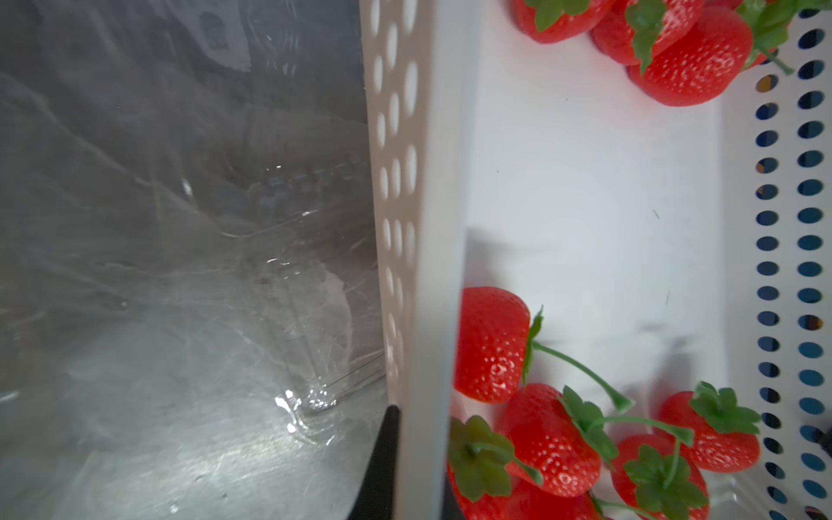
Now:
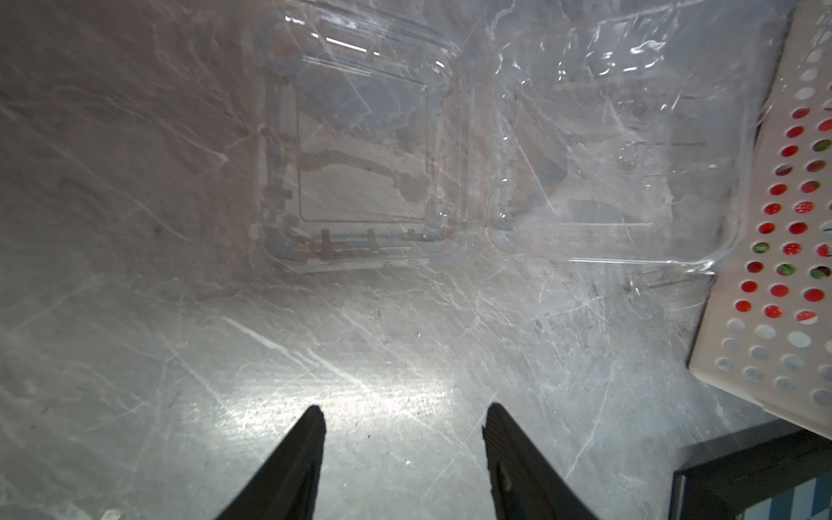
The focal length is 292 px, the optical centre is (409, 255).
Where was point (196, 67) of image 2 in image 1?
out of view
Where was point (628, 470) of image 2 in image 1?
out of view
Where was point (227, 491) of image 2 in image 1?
out of view
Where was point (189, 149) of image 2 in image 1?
out of view
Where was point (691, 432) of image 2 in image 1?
out of view
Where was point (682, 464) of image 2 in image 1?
out of view
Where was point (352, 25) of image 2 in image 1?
out of view
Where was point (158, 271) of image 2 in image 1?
out of view
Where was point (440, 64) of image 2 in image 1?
out of view
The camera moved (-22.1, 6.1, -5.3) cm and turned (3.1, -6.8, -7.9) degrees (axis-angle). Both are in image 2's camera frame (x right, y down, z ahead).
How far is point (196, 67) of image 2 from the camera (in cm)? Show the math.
Same point in image 1: out of view, so can't triangulate
Depth ≈ 12.3 cm
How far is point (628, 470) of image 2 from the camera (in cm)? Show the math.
Same point in image 1: out of view, so can't triangulate
Depth ≈ 23.2 cm
